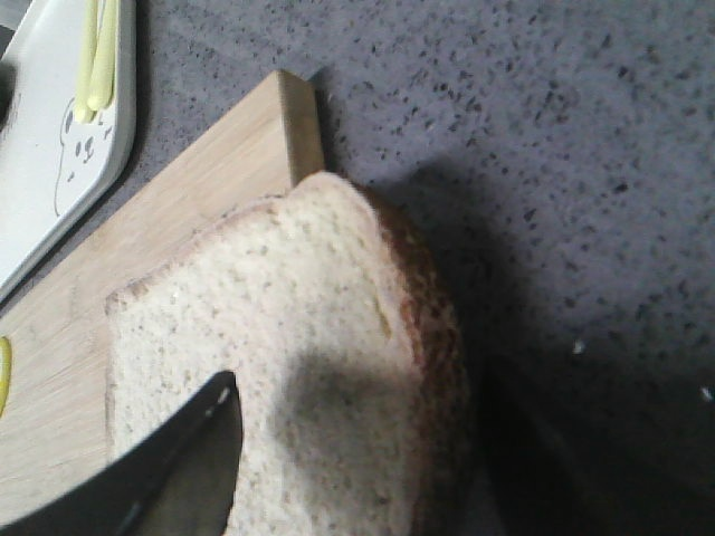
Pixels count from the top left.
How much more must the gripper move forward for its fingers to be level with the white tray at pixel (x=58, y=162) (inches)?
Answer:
11.4
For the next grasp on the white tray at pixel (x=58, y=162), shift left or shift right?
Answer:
left
